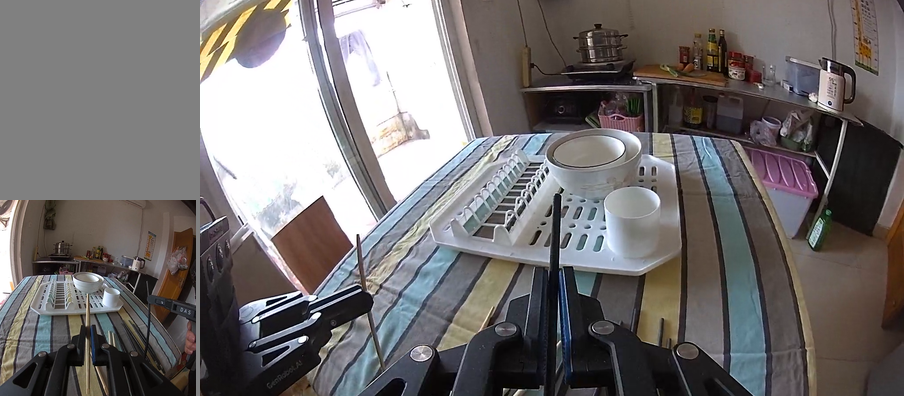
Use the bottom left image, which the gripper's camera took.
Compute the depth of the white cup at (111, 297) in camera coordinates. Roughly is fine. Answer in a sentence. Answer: In camera coordinates, the white cup at (111, 297) has a depth of 0.36 meters.
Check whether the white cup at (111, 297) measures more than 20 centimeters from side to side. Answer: no
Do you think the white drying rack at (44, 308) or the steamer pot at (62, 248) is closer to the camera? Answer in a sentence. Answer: Of the white drying rack at (44, 308) and the steamer pot at (62, 248), the shallower in depth is the white drying rack.
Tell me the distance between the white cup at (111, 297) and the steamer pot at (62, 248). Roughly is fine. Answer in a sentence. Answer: The estimated distance from the steamer pot at (62, 248) to the white cup at (111, 297) is 1.28 meters.
